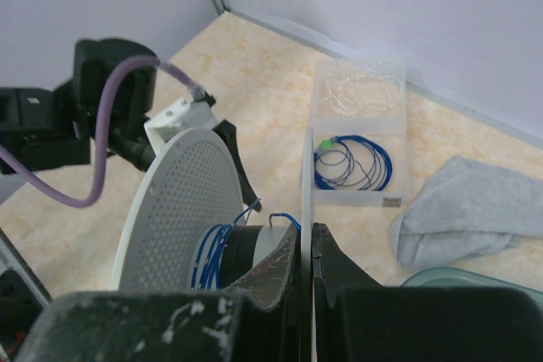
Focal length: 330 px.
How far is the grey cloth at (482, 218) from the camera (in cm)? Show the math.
Physical size: about 15.1 cm
Edge pixels: (468, 159), (490, 252)
Apparent size = sqrt((490 - 468)^2 + (252 - 159)^2) = 96 px
Depth = focal length * physical size / apparent size = 330 * 15.1 / 96 = 51.9 cm
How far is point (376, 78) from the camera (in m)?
0.66
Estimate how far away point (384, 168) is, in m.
0.57
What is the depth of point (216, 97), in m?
0.72
